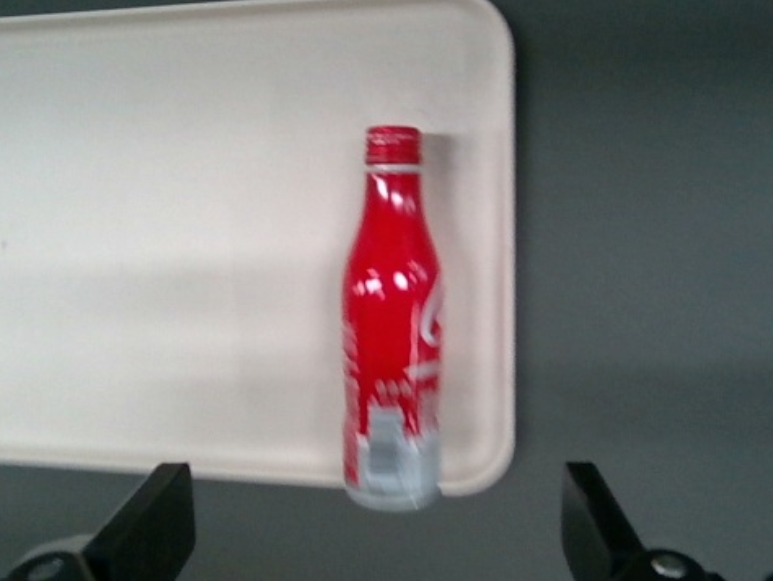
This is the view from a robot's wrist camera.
- Before the grasp: does the coke bottle fit within a 100 millimeters grip aperture?
- Yes.
- How far away from the viewer does the tray sit? Measure in mm.
- 374 millimeters.
- What length does the coke bottle have? Measure in mm.
- 202 millimeters.
